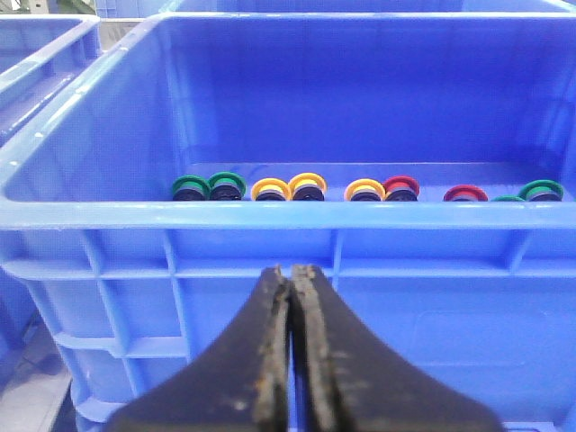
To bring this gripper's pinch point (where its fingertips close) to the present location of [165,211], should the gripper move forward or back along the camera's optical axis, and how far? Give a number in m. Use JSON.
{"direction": "forward", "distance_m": 0.049}

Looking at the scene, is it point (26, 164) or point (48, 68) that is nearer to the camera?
point (26, 164)

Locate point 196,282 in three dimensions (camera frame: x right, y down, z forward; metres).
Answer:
(-0.039, 0.035, 0.187)

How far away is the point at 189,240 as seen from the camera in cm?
17.5

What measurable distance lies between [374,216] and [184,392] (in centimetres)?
11.6

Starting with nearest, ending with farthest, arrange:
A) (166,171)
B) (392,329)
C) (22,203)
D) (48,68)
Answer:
(22,203) < (392,329) < (48,68) < (166,171)

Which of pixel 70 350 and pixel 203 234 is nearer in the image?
pixel 203 234

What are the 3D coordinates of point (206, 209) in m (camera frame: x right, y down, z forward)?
(-0.031, 0.004, 0.167)

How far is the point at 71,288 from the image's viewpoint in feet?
0.624

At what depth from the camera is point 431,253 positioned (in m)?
0.181

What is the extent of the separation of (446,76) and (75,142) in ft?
1.140

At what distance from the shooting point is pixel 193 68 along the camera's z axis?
0.438 m

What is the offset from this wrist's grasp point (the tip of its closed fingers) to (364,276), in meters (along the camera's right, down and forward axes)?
(0.031, -0.001, 0.066)

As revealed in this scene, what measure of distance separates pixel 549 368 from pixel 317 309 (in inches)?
7.61

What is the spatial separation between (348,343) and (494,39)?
431mm

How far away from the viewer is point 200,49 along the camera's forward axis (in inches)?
16.80

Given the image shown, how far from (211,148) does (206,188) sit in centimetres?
8.6

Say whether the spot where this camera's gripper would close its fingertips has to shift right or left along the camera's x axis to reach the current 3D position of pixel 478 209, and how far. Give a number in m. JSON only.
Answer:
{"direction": "right", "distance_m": 0.072}

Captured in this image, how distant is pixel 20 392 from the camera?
10.57 inches

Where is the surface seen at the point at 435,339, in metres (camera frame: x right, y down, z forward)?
(0.069, 0.067, 0.211)

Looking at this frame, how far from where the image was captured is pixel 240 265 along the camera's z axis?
0.596 feet

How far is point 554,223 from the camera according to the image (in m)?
0.163

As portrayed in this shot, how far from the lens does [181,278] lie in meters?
0.185

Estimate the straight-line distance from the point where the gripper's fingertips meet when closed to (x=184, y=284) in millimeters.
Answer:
84

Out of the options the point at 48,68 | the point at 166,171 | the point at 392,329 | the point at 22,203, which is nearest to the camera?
the point at 22,203

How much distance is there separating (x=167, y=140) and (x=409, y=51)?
246 millimetres
